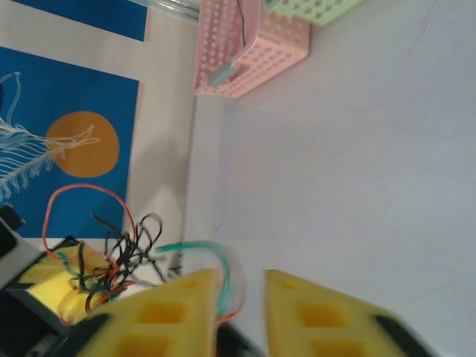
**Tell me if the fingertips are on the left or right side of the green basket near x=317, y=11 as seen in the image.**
Left

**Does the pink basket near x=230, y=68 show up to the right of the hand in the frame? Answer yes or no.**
No

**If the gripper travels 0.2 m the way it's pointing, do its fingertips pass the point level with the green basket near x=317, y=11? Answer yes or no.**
No

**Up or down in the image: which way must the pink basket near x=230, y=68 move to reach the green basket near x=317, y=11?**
Up

